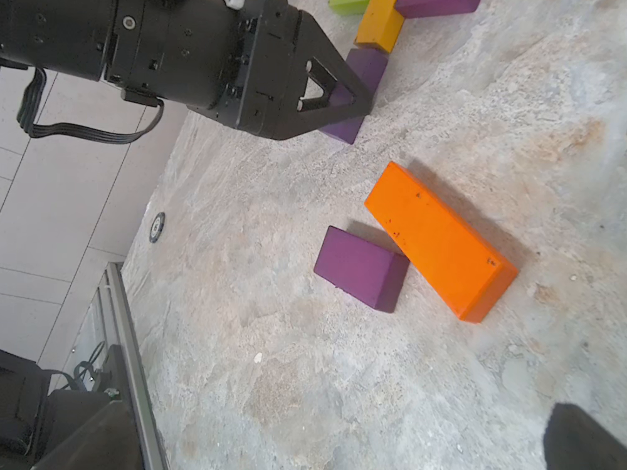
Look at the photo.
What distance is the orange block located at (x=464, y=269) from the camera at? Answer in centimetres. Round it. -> In this image, the depth of the orange block located at (x=464, y=269) is roughly 18cm.
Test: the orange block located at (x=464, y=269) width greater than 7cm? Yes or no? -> no
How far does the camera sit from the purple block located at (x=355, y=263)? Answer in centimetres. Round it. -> The camera is separated from the purple block located at (x=355, y=263) by 24cm.
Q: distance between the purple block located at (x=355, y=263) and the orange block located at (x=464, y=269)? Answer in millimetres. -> Going straight from the purple block located at (x=355, y=263) to the orange block located at (x=464, y=269) covers 71mm.
